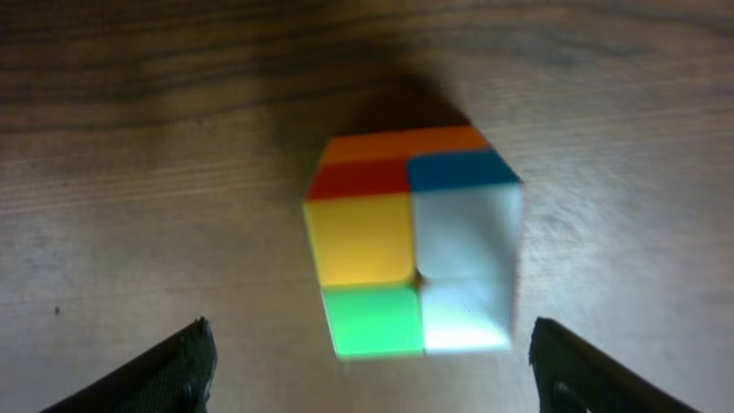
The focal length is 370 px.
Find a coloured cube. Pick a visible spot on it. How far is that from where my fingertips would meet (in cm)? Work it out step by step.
Where the fingertips would meet: at (362, 341), depth ≈ 9.5 cm
Coloured cube: at (414, 204), depth ≈ 8.4 cm
Ahead = object depth − fingertip depth = 8.4 − 9.5 = -1.1 cm
Right of the fingertips ≈ 1.2 cm
Down from the fingertips ≈ -3.5 cm
Straight-line distance = √(ahead² + right² + down²) = √((-1.1)² + 1.2² + (-3.5)²) = 3.9 cm
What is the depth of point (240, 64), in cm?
11.9
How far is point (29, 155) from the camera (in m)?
0.135
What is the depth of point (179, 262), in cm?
15.4
